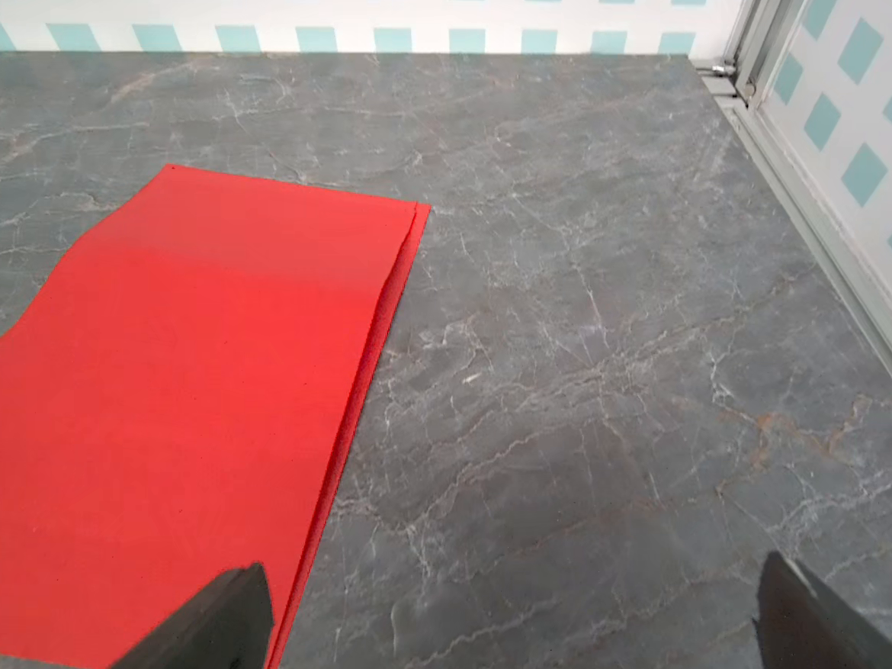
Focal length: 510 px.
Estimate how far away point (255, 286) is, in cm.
25.2
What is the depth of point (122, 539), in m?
0.180
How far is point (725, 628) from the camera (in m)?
0.175
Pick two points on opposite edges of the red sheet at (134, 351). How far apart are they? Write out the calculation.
True size ≈ 22.8 cm
Edge pixels: (32, 658), (195, 170)
Apparent size = sqrt((195 - 32)^2 + (658 - 170)^2) = 515 px
